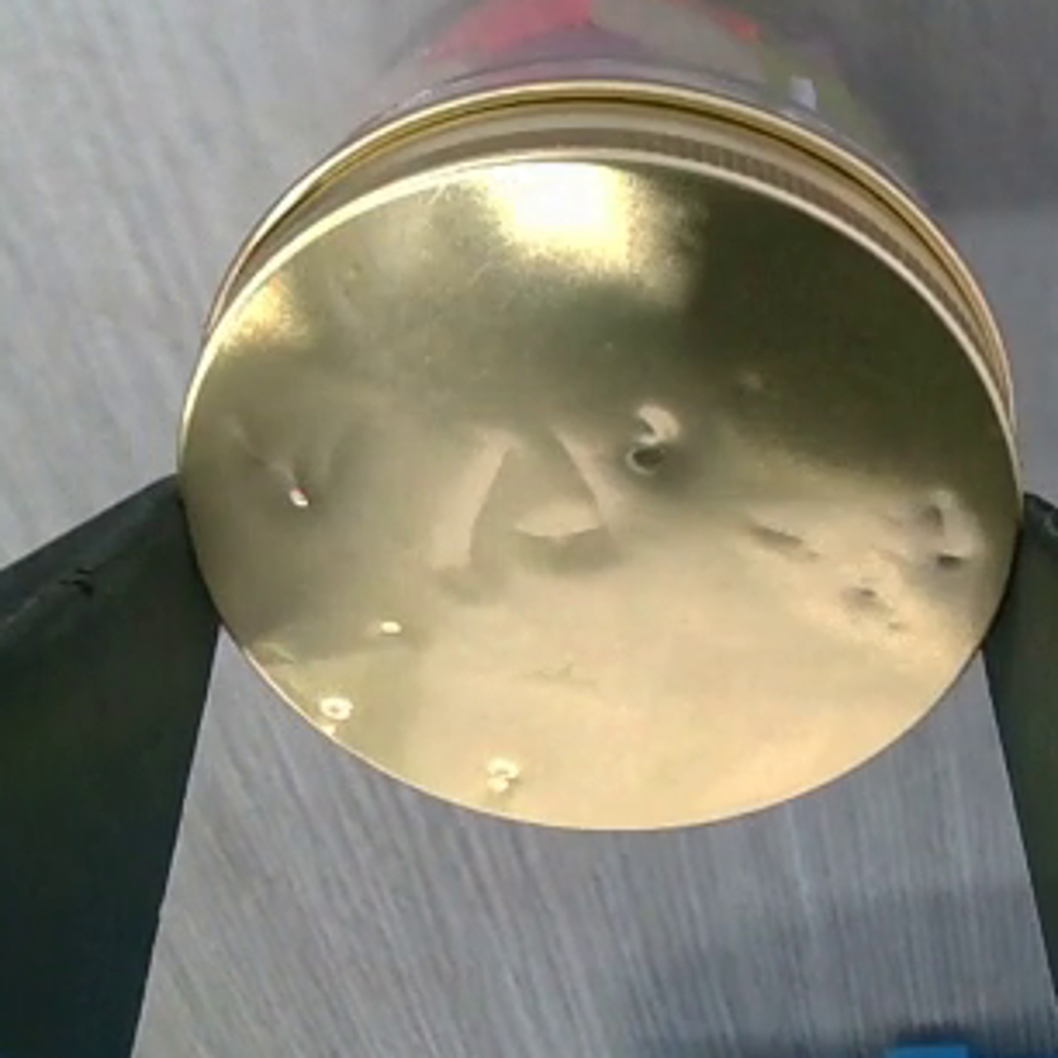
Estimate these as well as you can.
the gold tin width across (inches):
3.2
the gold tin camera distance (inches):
4.8
